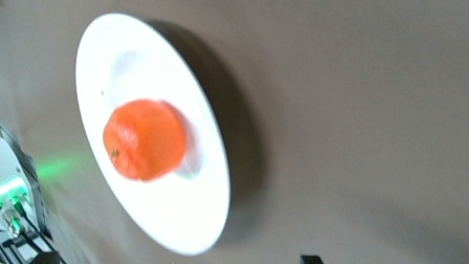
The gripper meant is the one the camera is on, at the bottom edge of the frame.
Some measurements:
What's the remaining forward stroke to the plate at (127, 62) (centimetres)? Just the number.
21.1
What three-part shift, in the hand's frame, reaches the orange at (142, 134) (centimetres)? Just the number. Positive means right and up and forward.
-4.0, +2.7, +16.0
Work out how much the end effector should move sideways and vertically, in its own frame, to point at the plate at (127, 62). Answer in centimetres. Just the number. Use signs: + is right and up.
-6.1, +8.4
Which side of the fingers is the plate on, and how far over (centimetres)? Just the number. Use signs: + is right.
-6.1
